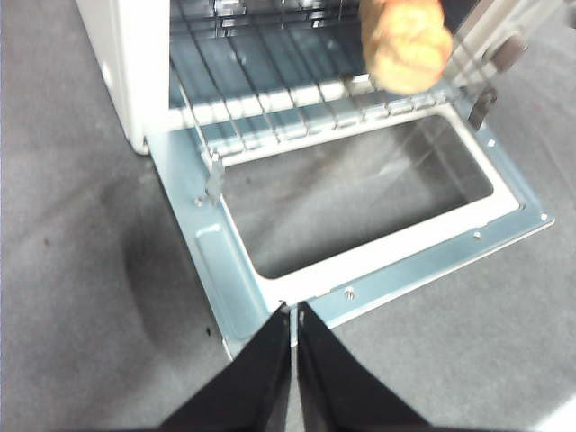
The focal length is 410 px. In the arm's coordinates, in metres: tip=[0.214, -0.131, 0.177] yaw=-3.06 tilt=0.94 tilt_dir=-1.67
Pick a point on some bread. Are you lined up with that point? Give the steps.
Bread: pixel (407, 45)
Spot straight below the gripper: (235, 385)
Offset right in the picture ≈ 0.093 m
Offset up in the picture ≈ 0.213 m
Picture right, in the arm's axes = (cos(yaw), sin(yaw)) = (cos(-3.06), sin(-3.06)) = (-0.997, -0.082)
Picture up, in the arm's axes = (-sin(yaw), cos(yaw)) = (0.082, -0.997)
Move = offset right × picture right + offset up × picture up = 0.093 × (-0.997, -0.082) + 0.213 × (0.082, -0.997) = (-0.075, -0.220) m
Goal = tip + move = (0.214, -0.131) + (-0.075, -0.220) = (0.139, -0.351) m
Length of the move = √((-0.075)² + (-0.220)²) = 0.232 m
Lined up (within 0.02 m)? 0.232 ≥ 0.02, so no
